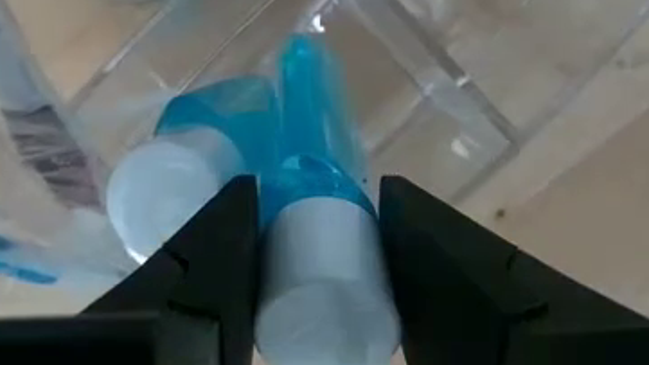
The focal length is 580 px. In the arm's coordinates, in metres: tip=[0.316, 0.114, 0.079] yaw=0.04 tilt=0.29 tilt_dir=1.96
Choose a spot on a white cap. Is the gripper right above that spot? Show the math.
White cap: pixel (326, 311)
Where the gripper would land: (319, 197)
Offset right in the picture ≈ 0.002 m
Offset up in the picture ≈ -0.008 m
Picture right, in the arm's axes = (cos(yaw), sin(yaw)) = (cos(0.04), sin(0.04)) = (0.999, 0.040)
Picture up, in the arm's axes = (-sin(yaw), cos(yaw)) = (-0.040, 0.999)
Move = offset right × picture right + offset up × picture up = 0.002 × (0.999, 0.040) + (-0.008) × (-0.040, 0.999) = (0.002, -0.008) m
Target = tip + move = (0.316, 0.114) + (0.002, -0.008) = (0.318, 0.106) m
Length of the move = √(0.002² + (-0.008)²) = 0.008 m
Lined up (within 0.02 m)? 0.008 < 0.02, so yes
